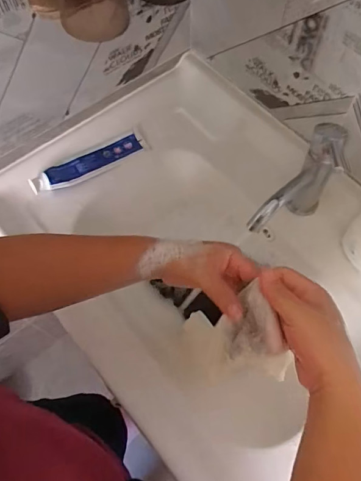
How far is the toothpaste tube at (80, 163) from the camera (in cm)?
68.1
